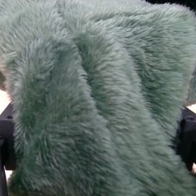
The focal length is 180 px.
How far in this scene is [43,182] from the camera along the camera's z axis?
0.063 m

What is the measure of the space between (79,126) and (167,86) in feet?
0.121

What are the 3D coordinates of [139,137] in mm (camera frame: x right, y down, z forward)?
(14, 14, 64)

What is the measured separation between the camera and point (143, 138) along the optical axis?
0.064 m

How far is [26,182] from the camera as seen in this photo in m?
0.064

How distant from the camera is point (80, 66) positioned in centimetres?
6.5

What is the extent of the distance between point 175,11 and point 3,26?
71mm

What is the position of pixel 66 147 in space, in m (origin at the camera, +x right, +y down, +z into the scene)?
(-0.011, 0.018, 0.062)

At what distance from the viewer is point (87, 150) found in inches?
2.38

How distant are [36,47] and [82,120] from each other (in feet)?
0.108

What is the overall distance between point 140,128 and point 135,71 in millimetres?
22

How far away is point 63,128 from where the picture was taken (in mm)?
63

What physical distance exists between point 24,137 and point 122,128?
38 mm

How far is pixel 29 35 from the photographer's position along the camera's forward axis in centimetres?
6.8

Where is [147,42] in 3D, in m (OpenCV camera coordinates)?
(0.019, -0.021, 0.071)

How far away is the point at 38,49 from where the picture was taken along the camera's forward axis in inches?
2.57

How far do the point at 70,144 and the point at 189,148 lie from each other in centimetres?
5.6

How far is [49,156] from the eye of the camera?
6.4 cm
